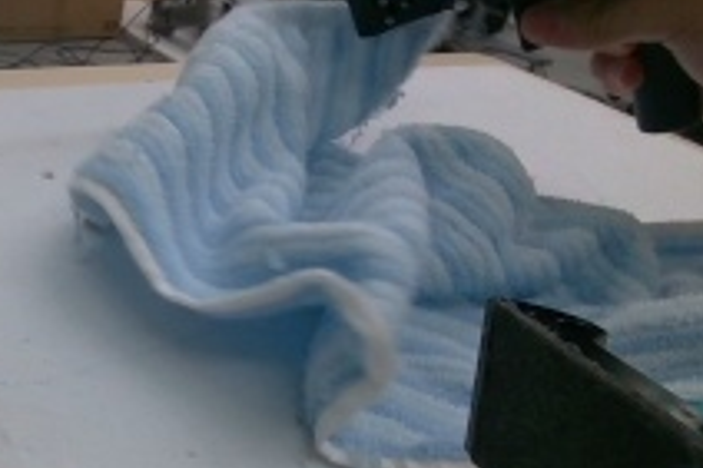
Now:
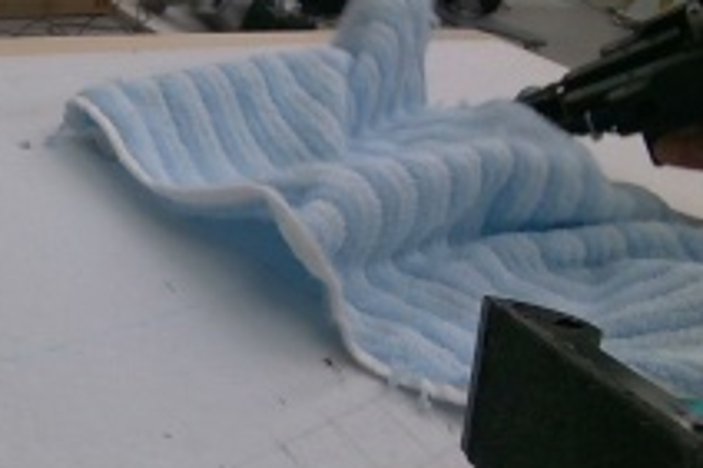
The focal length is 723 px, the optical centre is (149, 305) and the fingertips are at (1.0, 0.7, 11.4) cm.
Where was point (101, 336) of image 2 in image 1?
[125, 360]
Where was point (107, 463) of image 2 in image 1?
out of view
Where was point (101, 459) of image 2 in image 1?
out of view
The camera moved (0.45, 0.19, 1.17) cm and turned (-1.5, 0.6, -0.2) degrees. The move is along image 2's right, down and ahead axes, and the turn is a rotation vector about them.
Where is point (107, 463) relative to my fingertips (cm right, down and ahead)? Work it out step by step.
Match in image 1: out of view, so can't triangulate
Depth by eye: about 17.7 cm
Right of the camera = (x - centre x) * depth / focal length = (107 - 149) * 17.7 / 723 = -1.0 cm
Down from the camera = (y - centre y) * depth / focal length = (463 - 305) * 17.7 / 723 = 3.9 cm
From the fingertips = (right, down, depth) - fingertips = (-1.0, 3.9, 17.7) - (1.0, 0.7, 11.4) = (-2.0, 3.2, 6.3) cm
If I closed now, would that point be between the fingertips? no
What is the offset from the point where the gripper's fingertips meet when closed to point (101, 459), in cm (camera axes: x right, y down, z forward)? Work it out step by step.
Match in image 1: out of view, so can't triangulate
Depth by eye: about 17.8 cm
Right of the camera = (x - centre x) * depth / focal length = (101 - 149) * 17.8 / 723 = -1.2 cm
Down from the camera = (y - centre y) * depth / focal length = (459 - 305) * 17.8 / 723 = 3.8 cm
From the fingertips = (right, down, depth) - fingertips = (-1.2, 3.8, 17.8) - (1.0, 0.7, 11.4) = (-2.2, 3.1, 6.4) cm
If I closed now, would that point be between the fingertips? no
